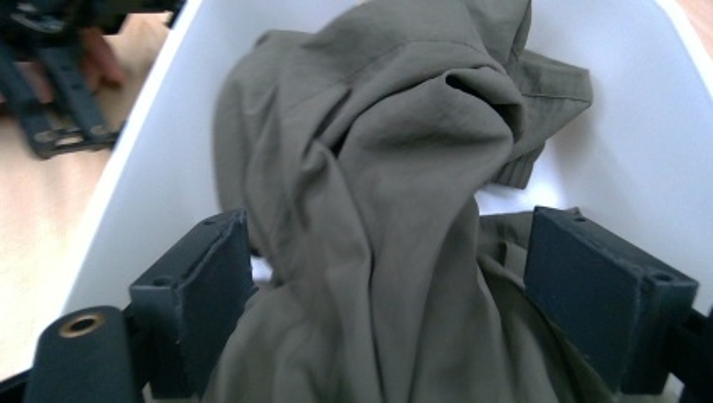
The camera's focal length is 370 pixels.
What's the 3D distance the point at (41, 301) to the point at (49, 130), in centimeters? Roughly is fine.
10 centimeters
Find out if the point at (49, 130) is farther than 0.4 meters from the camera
No
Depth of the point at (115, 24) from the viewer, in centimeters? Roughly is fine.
23 centimeters
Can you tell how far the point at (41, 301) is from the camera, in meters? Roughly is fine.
0.20 meters
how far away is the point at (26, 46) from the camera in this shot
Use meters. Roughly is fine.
0.17 meters
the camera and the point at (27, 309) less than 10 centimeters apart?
No
